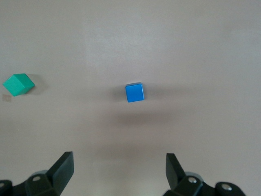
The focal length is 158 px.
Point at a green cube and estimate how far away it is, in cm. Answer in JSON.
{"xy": [18, 84], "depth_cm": 46.8}
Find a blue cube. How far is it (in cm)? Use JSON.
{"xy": [134, 92], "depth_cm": 46.4}
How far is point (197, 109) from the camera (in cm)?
52.4
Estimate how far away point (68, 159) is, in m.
0.138
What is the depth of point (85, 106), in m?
0.527
